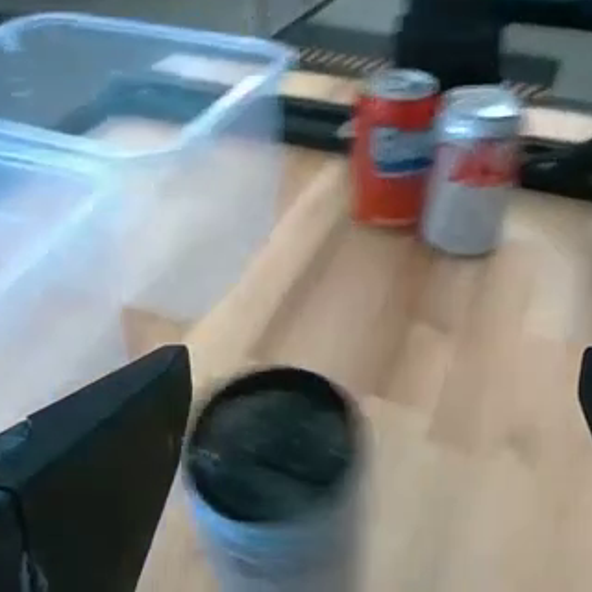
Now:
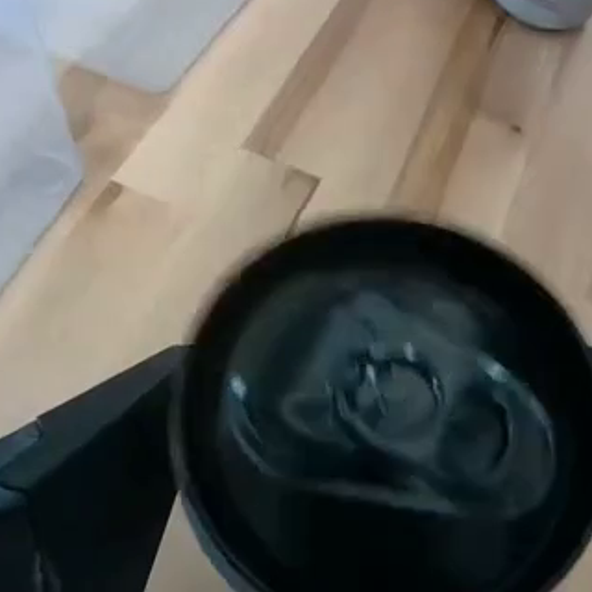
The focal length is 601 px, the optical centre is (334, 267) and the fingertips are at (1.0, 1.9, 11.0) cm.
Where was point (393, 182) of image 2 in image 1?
[350, 374]
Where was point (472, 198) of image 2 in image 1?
[412, 384]
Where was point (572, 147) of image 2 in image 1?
[487, 339]
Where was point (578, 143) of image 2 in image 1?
[491, 336]
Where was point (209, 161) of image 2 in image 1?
[223, 369]
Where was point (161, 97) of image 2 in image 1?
[191, 326]
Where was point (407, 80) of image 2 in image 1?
[364, 301]
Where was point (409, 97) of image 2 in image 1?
[364, 313]
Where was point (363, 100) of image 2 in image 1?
[332, 318]
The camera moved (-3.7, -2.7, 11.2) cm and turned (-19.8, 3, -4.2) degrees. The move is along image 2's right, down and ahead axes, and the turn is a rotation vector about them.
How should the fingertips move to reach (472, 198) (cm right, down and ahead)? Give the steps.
In image 1: (412, 384)
Lens distortion: small
Corrected for the turn = (412, 384) rotated by (19.8, -3, 4.2) degrees = (378, 178)
Parallax in x = 378 - 472 = -94 px
Pixels from centre = 378 - 334 = 44 px
Depth = (focal length * move right - pixels from centre * move ahead) / parallax = (601 * (-3.7) - 44 * 11.2) / (-94) = (-2223.7 - 492.8) / (-94) = -2716.5 / (-94) = 28.9 cm
Right of the camera = (x - centre x) * depth / focal length = (472 - 334) * 28.9 / 601 = 6.6 cm
Down from the camera = (y - centre y) * depth / focal length = (198 - 267) * 28.9 / 601 = -3.3 cm
Offset = (right, down, depth) - fingertips = (6.6, -3.3, 28.9) - (1.0, 1.9, 11.0) = (5.6, -5.2, 17.9) cm
Would the fingertips close on that exact spot? no
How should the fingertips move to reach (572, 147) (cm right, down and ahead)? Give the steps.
In image 1: (487, 339)
Lens distortion: small
Corrected for the turn = (487, 339) rotated by (19.8, -3, 4.2) degrees = (458, 139)
Parallax in x = 458 - 572 = -114 px
Pixels from centre = 458 - 334 = 124 px
Depth = (focal length * move right - pixels from centre * move ahead) / parallax = (601 * (-3.7) - 124 * 11.2) / (-114) = (-2223.7 - 1388.8) / (-114) = -3612.5 / (-114) = 31.7 cm
Right of the camera = (x - centre x) * depth / focal length = (572 - 334) * 31.7 / 601 = 12.6 cm
Down from the camera = (y - centre y) * depth / focal length = (147 - 267) * 31.7 / 601 = -6.3 cm
Offset = (right, down, depth) - fingertips = (12.6, -6.3, 31.7) - (1.0, 1.9, 11.0) = (11.6, -8.2, 20.7) cm
Would the fingertips close on that exact spot? no
